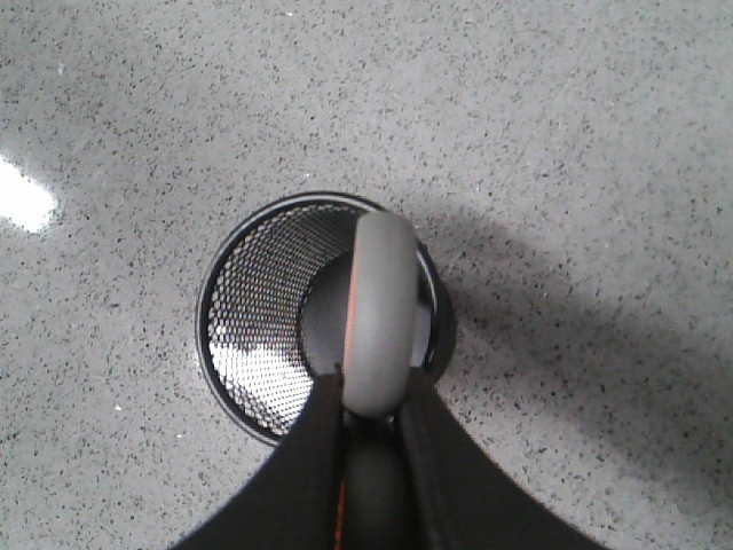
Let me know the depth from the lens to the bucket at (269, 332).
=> 0.254 m or so.
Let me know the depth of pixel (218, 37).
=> 0.334 m or so.
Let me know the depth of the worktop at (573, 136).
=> 0.282 m or so.
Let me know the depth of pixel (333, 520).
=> 0.075 m or so.
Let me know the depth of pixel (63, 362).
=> 0.322 m or so.
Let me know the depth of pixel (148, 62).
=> 0.342 m or so.
